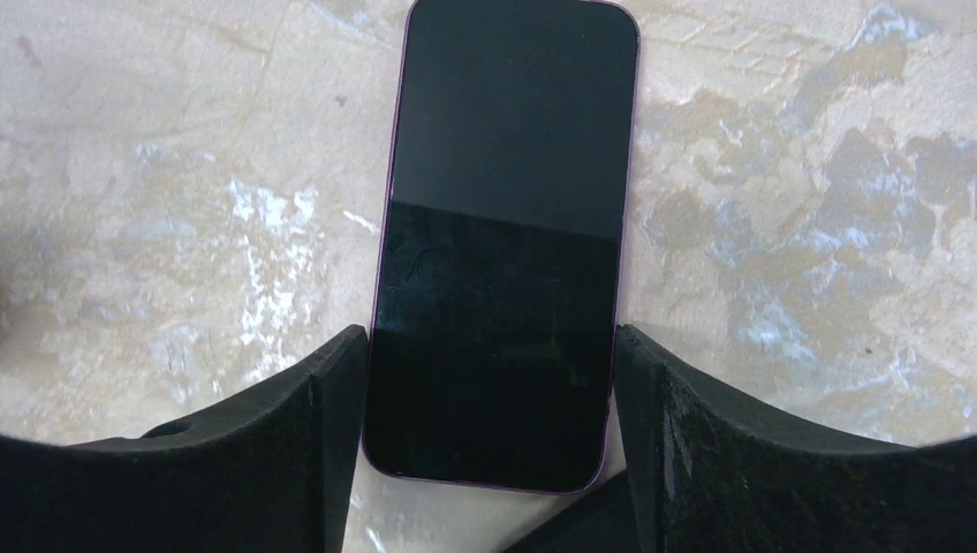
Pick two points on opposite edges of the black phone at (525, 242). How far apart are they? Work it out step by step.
True span ≈ 7.2 cm
Edge pixels: (383, 231), (621, 251)
Span in pixels = √((621 - 383)² + (251 - 231)²) = 239 px
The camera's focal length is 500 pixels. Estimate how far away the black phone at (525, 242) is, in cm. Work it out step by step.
Distance from the camera = focal length × true span / span in pixels = 500 × 7.2 / 239 = 15.1 cm
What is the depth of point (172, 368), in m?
0.156
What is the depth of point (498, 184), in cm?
15.1
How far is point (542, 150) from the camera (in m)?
0.152
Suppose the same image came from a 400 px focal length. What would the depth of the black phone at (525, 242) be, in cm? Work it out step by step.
Distance from the camera = focal length × true span / span in pixels = 400 × 7.2 / 239 = 12.1 cm
